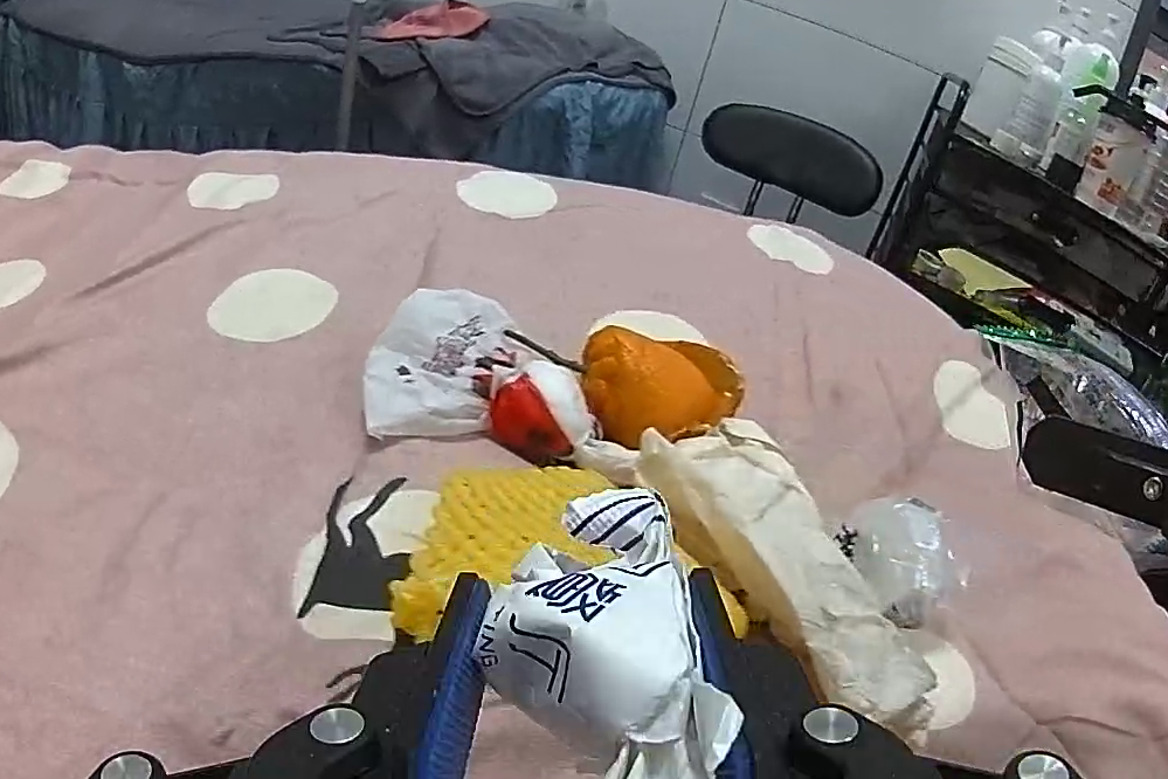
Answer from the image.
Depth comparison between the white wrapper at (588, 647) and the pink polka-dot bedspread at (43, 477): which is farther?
pink polka-dot bedspread
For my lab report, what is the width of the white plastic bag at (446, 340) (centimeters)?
5.9
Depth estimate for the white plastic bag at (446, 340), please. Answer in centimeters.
28.7
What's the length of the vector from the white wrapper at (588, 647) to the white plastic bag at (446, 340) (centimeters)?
20.9
